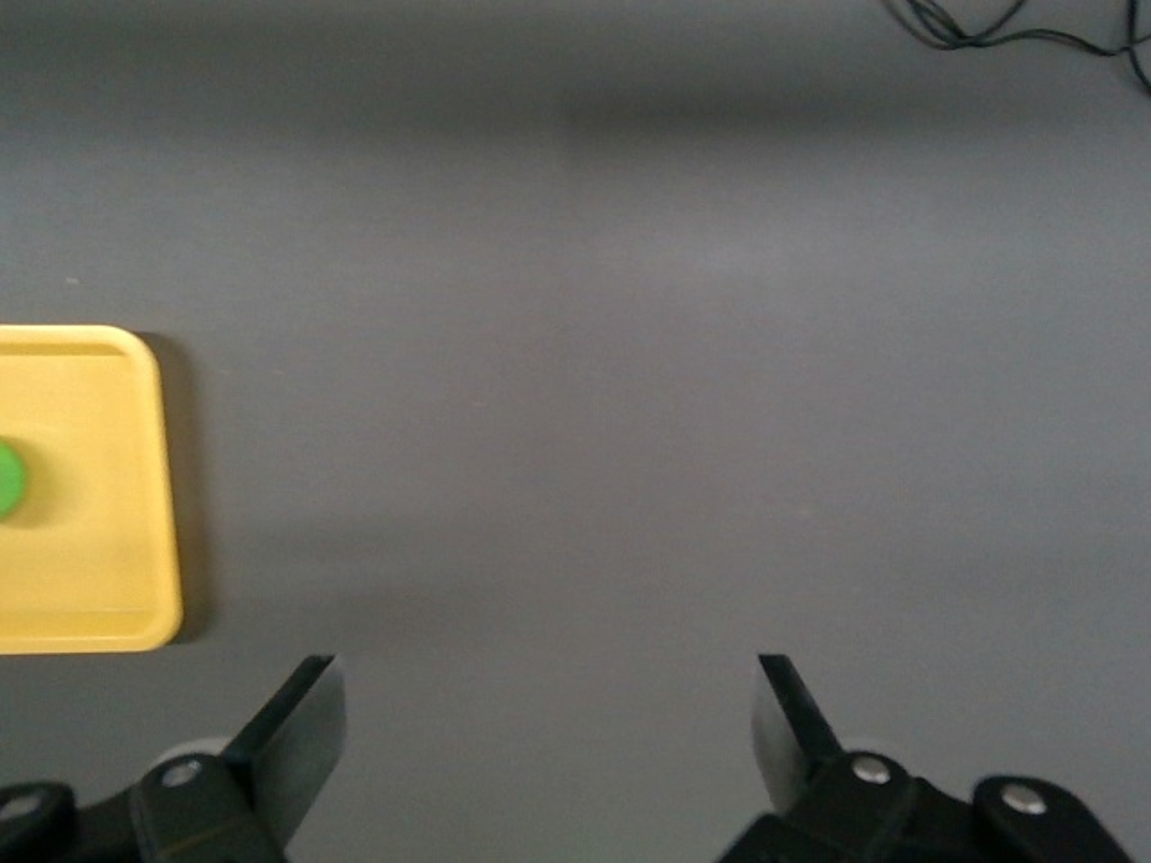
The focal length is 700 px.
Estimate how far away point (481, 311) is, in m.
0.564
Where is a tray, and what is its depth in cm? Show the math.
Pixel: (108, 610)
Edges: (91, 326), (91, 651)
Span in the image = 651 − 326 = 325 px
True span ≈ 26.8 cm
Depth = focal length × true span ÷ span in the image = 700 × 26.8 ÷ 325 = 57.7 cm
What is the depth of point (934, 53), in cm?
54.6
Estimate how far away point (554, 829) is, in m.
0.646
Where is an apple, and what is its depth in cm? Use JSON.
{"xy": [8, 480], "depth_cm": 54.8}
